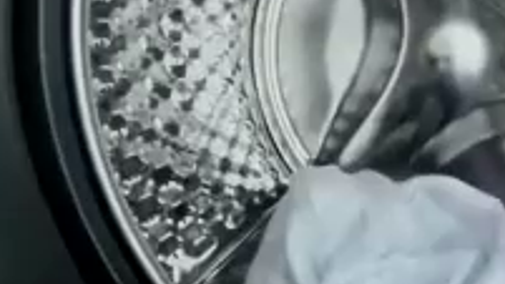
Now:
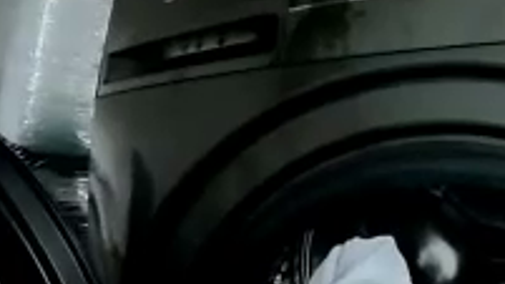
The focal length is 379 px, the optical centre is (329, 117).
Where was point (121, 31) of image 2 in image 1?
out of view
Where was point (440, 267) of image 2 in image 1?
[465, 52]
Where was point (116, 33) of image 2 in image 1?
out of view
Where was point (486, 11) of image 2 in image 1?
out of view
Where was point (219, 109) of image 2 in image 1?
out of view
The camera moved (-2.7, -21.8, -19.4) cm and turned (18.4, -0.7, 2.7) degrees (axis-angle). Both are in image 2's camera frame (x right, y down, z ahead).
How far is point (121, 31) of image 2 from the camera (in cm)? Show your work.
In image 1: out of view, so can't triangulate
Estimated depth: about 32.6 cm
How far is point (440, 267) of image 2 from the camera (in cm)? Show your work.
In image 1: (465, 52)
Lens distortion: too large to triangulate
Estimated depth: about 66.3 cm
